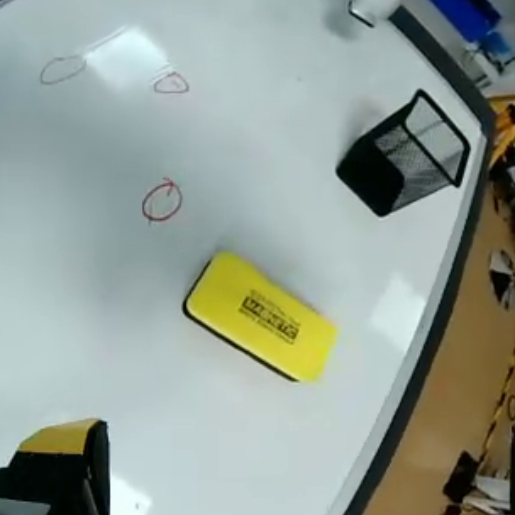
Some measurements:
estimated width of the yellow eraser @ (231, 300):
5.0 cm.
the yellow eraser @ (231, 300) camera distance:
23.1 cm.
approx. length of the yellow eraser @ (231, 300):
10.8 cm.
